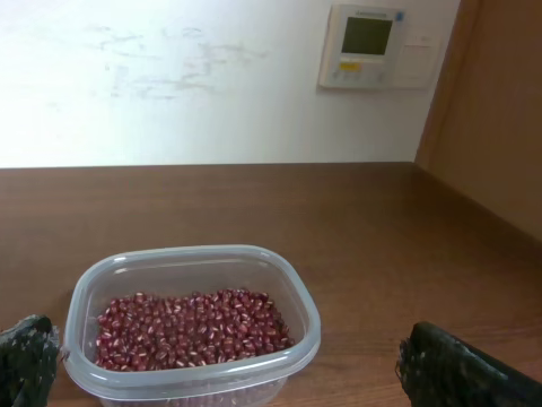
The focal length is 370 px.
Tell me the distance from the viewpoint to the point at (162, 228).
44.2 cm
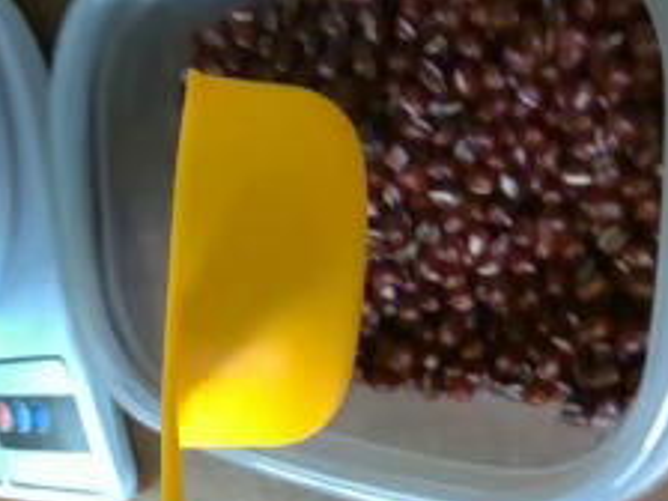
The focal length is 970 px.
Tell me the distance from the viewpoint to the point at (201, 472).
34.0 cm
